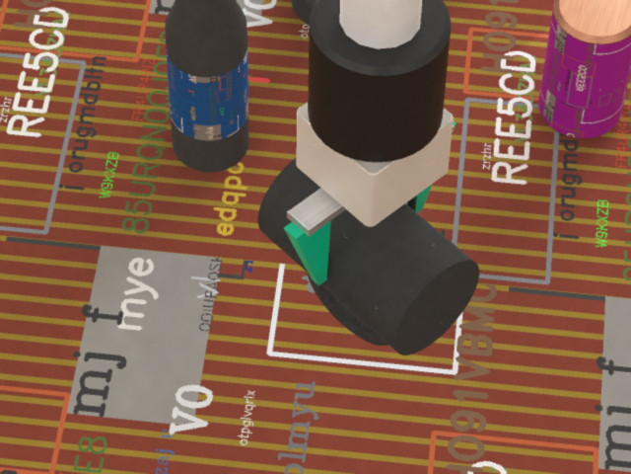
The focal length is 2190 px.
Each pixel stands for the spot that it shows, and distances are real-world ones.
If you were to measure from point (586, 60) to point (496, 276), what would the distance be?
0.174 m

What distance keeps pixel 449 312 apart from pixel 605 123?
52.9 cm

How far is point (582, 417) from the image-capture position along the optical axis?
1567 millimetres

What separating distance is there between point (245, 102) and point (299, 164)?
0.499 meters

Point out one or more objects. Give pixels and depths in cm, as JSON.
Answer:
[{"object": "mug", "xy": [380, 270], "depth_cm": 117.7}]

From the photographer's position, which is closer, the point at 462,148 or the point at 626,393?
the point at 626,393

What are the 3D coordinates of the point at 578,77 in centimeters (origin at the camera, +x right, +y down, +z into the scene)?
(19.8, -12.0, 165.0)

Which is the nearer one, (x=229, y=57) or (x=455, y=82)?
(x=229, y=57)

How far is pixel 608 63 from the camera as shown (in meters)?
1.635

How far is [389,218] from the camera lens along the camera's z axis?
119.1 cm

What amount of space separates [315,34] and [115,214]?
0.622 metres

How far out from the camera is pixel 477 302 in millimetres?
1623

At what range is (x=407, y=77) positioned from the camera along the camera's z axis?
41.64 inches

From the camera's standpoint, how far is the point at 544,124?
172.0cm

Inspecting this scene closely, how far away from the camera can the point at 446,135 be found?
3.716 feet

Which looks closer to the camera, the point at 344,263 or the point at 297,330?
the point at 344,263

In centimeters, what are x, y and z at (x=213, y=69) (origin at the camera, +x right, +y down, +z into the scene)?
(-7.4, -12.1, 158.9)

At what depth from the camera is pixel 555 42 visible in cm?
164.3
